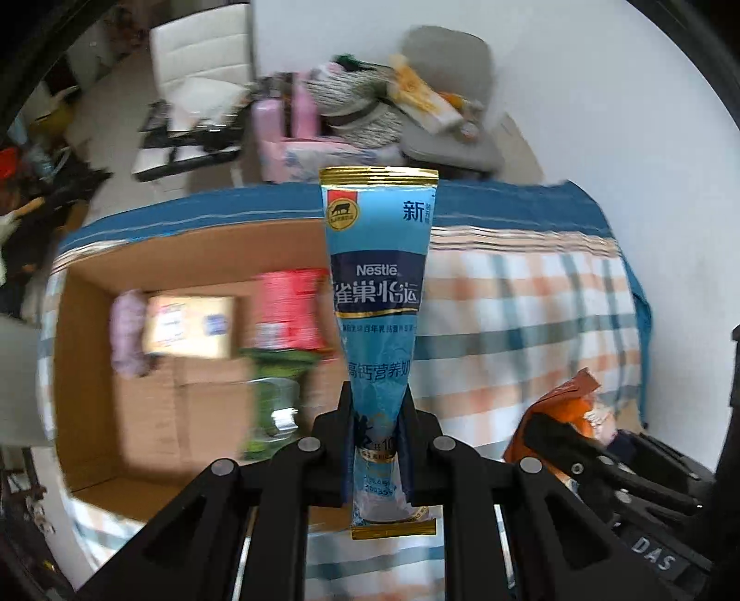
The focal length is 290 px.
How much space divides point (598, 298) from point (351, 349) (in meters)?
0.529

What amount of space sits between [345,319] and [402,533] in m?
0.099

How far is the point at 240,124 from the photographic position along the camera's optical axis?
0.679 meters

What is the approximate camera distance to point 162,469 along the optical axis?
22.8 cm

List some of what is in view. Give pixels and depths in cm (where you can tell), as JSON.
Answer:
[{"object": "box", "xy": [93, 370]}, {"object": "white wall", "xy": [601, 93]}, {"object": "blue pouch", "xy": [379, 324], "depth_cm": 8.4}]

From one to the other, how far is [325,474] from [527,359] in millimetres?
367

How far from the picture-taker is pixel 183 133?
0.642m

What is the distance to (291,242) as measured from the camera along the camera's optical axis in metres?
0.250

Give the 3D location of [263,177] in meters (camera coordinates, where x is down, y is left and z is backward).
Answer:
(-0.556, 0.443, -1.000)

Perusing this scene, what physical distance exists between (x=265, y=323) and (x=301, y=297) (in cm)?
4.6

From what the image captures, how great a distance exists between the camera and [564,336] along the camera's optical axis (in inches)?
14.47

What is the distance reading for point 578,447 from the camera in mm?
105

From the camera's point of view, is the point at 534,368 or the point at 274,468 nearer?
the point at 274,468

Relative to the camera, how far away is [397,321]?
0.085m

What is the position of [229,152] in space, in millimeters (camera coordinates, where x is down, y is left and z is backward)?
(-511, 452, -707)

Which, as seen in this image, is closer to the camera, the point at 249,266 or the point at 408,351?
the point at 408,351

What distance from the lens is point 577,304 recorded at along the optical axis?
0.379 metres

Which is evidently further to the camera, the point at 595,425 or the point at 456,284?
the point at 456,284
